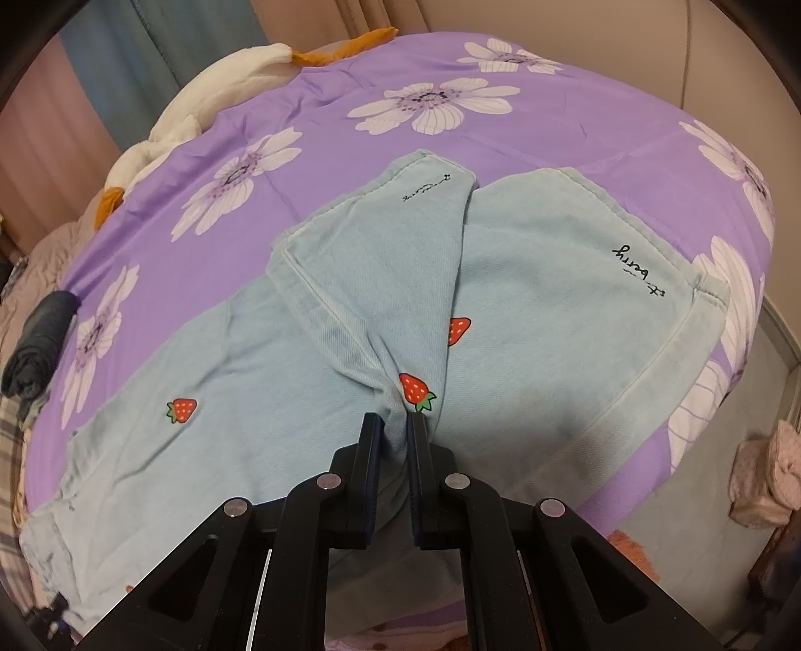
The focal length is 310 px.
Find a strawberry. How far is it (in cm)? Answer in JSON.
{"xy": [415, 392], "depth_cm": 12.1}
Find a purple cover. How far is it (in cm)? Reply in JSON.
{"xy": [193, 231], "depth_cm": 29.7}
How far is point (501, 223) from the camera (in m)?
0.15
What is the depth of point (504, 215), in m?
0.15
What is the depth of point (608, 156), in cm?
17.0
